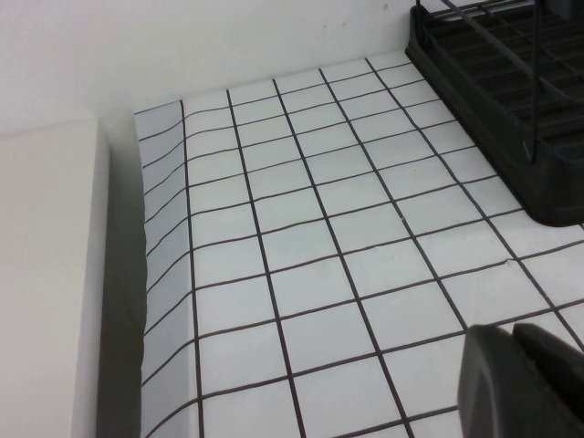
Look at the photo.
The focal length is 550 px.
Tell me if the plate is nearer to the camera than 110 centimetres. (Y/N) I'd need a view that shows the plate, and this one doesn't.
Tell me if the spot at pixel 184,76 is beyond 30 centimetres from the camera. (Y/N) Y
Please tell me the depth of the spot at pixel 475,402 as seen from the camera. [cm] 10.4 centimetres
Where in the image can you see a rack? 511,82
